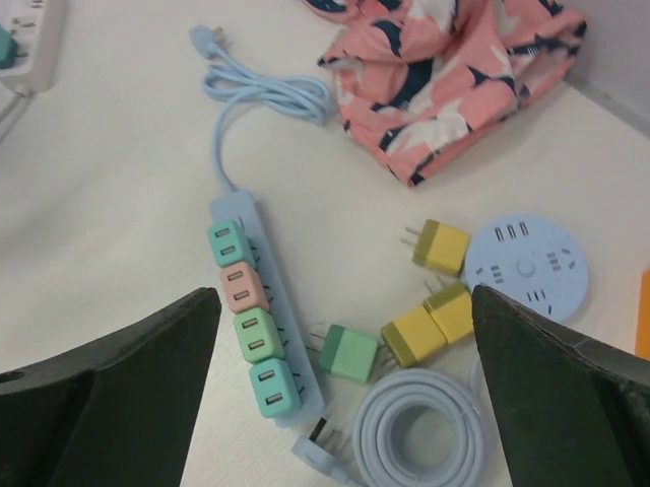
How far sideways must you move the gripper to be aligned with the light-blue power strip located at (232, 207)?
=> Approximately 11.4 cm left.
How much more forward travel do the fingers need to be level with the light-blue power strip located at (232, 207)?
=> About 22.3 cm.
